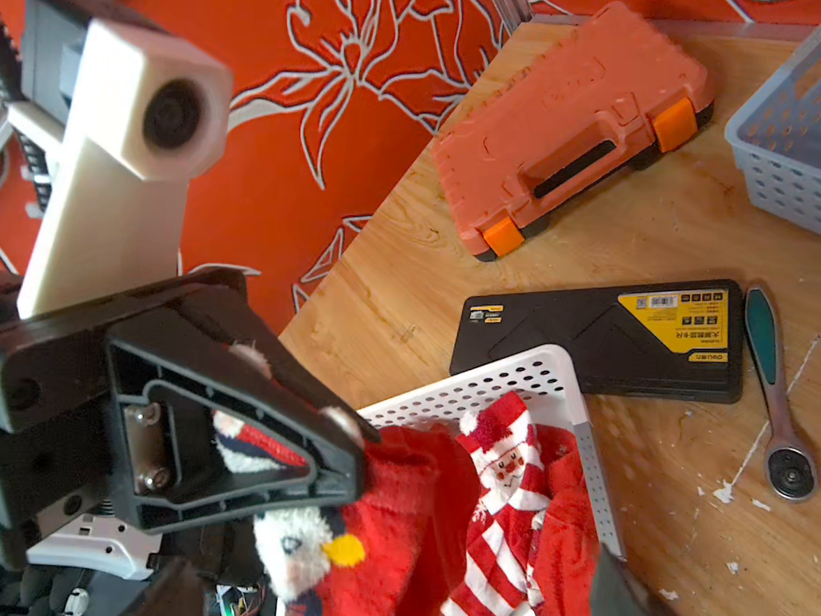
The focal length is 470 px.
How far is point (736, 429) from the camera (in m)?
0.344
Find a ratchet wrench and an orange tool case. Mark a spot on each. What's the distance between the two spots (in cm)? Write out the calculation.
Ratchet wrench: at (777, 402), depth ≈ 32.9 cm
Orange tool case: at (567, 124), depth ≈ 50.0 cm
Gap across the image ≈ 26.1 cm
Depth gap = 50.0 - 32.9 = 17.1 cm
Straight-line distance = sqrt(gap across the image^2 + depth gap^2) = sqrt(26.1^2 + 17.1^2) = 31.2 cm
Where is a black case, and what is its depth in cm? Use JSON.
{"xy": [597, 341], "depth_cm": 41.1}
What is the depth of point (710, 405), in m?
0.361
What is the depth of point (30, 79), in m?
0.136
